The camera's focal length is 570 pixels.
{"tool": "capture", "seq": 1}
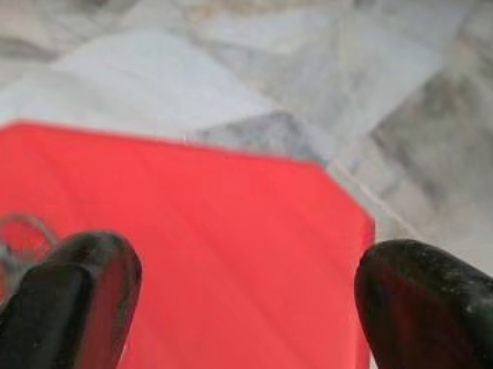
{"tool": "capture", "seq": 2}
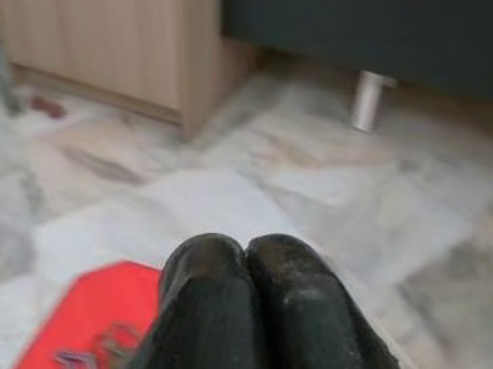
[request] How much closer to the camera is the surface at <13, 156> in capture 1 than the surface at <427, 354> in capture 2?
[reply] 63.2 centimetres
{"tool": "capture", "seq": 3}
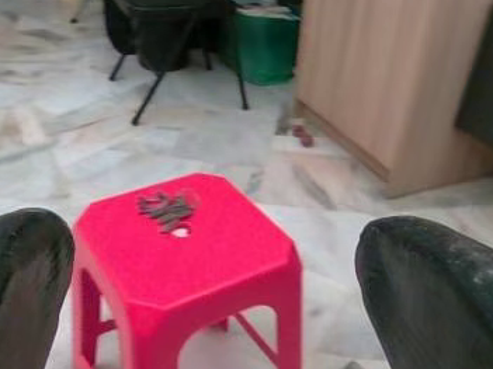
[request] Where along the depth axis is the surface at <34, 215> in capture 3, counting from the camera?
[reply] around 8.9 centimetres
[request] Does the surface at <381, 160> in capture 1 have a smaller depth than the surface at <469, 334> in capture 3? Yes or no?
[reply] no
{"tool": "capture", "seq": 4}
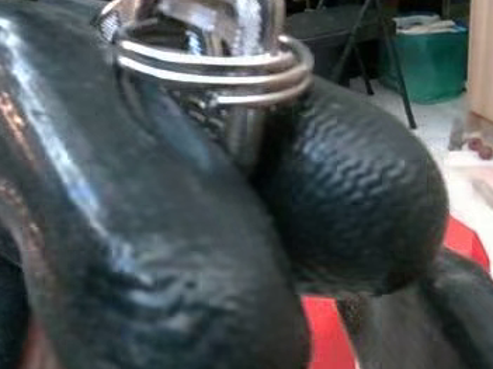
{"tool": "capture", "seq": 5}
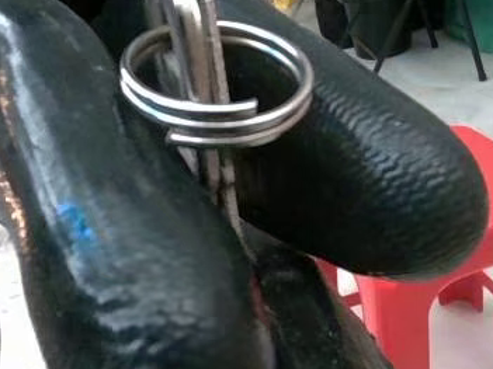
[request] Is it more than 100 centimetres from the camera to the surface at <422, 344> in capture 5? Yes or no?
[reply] no
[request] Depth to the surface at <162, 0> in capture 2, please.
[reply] around 116.8 centimetres
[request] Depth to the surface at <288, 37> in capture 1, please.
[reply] around 110.2 centimetres
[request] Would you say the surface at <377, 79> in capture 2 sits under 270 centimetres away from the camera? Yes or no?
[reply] yes
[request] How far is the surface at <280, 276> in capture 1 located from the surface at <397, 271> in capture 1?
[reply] around 20.8 centimetres
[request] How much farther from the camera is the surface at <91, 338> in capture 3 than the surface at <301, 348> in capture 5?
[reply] 92.5 centimetres
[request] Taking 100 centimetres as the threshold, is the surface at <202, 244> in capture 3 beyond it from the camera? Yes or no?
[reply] no
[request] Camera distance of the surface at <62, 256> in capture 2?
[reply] around 108.0 centimetres
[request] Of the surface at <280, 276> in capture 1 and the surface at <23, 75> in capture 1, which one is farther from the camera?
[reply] the surface at <23, 75> in capture 1
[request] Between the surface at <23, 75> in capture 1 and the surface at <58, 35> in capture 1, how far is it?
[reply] around 12.3 centimetres
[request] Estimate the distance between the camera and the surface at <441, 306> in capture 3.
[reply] around 7.5 centimetres
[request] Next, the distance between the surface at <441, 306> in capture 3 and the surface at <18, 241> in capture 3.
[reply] around 5.9 centimetres
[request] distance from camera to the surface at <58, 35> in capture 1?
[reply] around 107.7 centimetres
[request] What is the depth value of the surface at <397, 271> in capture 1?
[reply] around 8.8 centimetres
